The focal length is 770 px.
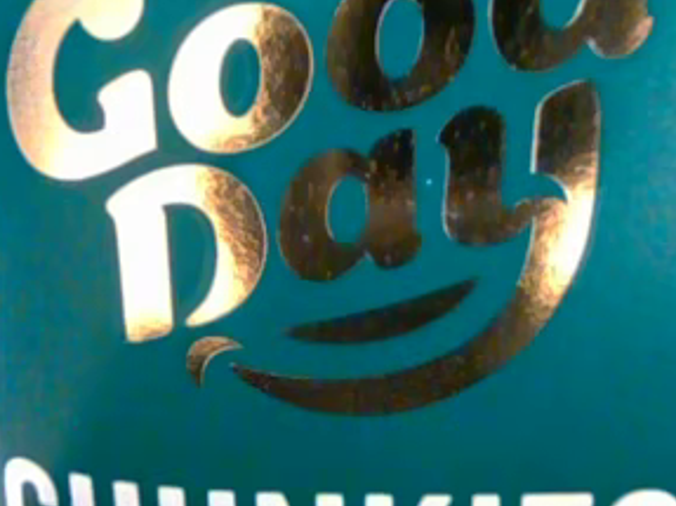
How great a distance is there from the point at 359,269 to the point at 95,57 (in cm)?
2.3

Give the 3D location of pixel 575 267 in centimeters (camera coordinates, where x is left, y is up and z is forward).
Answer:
(-1.7, -0.1, 5.3)

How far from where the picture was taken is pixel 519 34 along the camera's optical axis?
0.05 meters

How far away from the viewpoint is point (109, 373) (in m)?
0.06

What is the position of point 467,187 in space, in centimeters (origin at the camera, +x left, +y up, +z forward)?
(-0.9, 0.5, 5.2)

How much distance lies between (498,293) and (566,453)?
13 millimetres

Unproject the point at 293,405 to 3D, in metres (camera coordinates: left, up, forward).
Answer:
(0.003, -0.011, 0.058)

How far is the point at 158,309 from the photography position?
0.188 ft

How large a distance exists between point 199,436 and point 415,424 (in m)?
0.02

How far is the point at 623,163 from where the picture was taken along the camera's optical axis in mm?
51

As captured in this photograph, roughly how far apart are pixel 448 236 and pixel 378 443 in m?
0.02

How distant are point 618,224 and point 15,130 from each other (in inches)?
1.68

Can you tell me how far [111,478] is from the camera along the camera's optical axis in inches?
2.40

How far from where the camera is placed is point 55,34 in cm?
5.3

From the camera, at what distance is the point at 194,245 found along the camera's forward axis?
0.06 metres

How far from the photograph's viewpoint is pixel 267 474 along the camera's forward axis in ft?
0.19

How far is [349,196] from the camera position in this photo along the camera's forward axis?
2.11 inches
